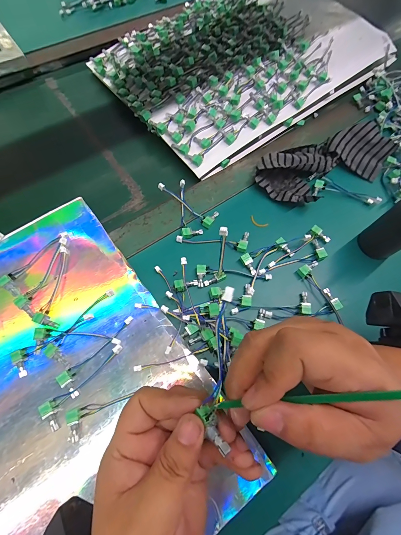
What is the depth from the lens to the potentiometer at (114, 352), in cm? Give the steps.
Edge pixels: (58, 384), (133, 320)
Real span across the line of sight ≈ 10.3 cm
Apparent span = √((133 − 58)² + (384 − 320)²) = 99 px
Focal length ≈ 250 px
Distance = focal length × real span ÷ apparent span = 250 × 10.3 ÷ 99 = 26.0 cm
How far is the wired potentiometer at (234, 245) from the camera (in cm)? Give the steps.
Edge pixels: (175, 240), (248, 238)
Real span across the line of sight ≈ 9.6 cm
Apparent span = √((248 − 175)² + (240 − 238)²) = 73 px
Distance = focal length × real span ÷ apparent span = 250 × 9.6 ÷ 73 = 32.9 cm
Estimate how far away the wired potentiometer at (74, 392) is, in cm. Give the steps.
Edge pixels: (112, 338), (56, 429)
Real span across the line of sight ≈ 10.8 cm
Apparent span = √((112 − 56)² + (429 − 338)²) = 107 px
Distance = focal length × real span ÷ apparent span = 250 × 10.8 ÷ 107 = 25.2 cm
